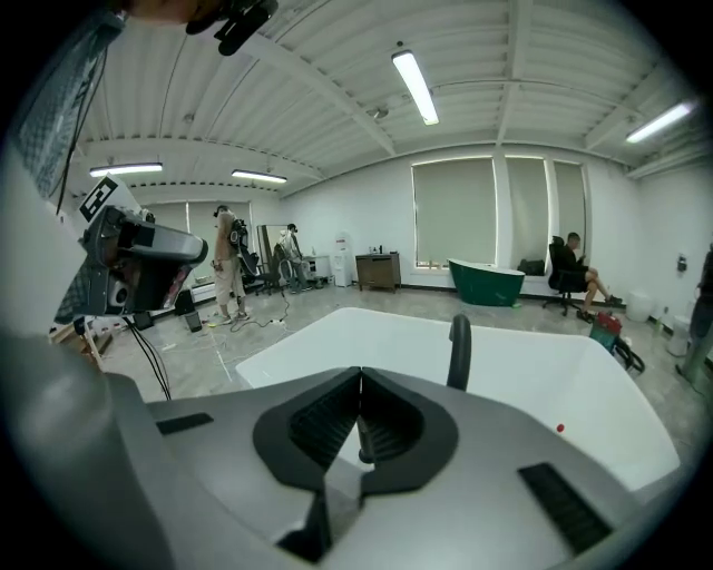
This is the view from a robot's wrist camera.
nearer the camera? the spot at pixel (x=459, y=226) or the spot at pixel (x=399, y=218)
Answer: the spot at pixel (x=459, y=226)
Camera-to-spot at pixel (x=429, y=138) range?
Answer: 2.43 m
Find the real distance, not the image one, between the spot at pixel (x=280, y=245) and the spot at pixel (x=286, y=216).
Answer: 2.09 m
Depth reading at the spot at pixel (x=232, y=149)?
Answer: 2.02 m
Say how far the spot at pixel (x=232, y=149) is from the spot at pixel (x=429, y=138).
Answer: 3.57 m
